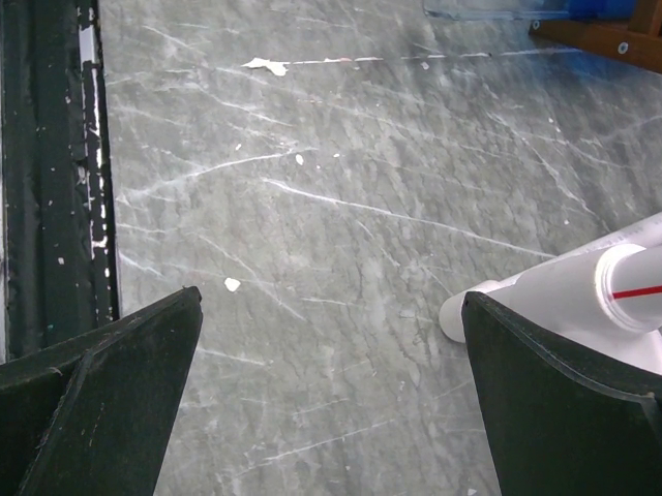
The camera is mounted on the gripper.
pixel 584,45 or pixel 594,352 nearer to camera
A) pixel 594,352
B) pixel 584,45
=> A)
How far back from the lens is pixel 657,178?
A) 24 centimeters
B) 39 centimeters
C) 14 centimeters
D) 64 centimeters
=> B)
What's the depth to pixel 108,303?
A) 46 centimeters
B) 30 centimeters
C) 108 centimeters
D) 70 centimeters
=> B)
What is the Euclidean distance between pixel 655,386 and pixel 246,296?
A) 55 centimeters
B) 27 centimeters
C) 113 centimeters
D) 13 centimeters
=> B)
What distance separates pixel 246,296 from the camera?
A) 31 centimeters
B) 15 centimeters
C) 8 centimeters
D) 63 centimeters
=> A)
I need to know which is nearer the camera, pixel 655,386 or pixel 240,313.
A) pixel 240,313
B) pixel 655,386
=> B)
